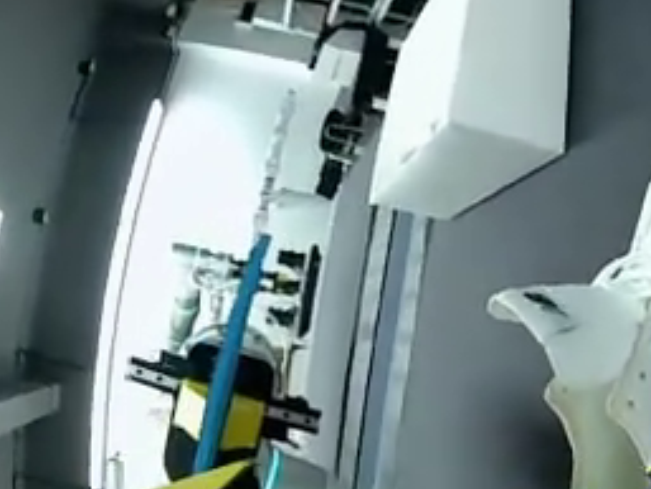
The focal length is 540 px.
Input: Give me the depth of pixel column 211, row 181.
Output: 4870 mm
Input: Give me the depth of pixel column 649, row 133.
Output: 388 mm
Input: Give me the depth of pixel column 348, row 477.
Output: 1358 mm
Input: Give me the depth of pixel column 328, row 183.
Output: 4276 mm
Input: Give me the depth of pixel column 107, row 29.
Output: 4811 mm
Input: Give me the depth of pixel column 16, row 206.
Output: 4014 mm
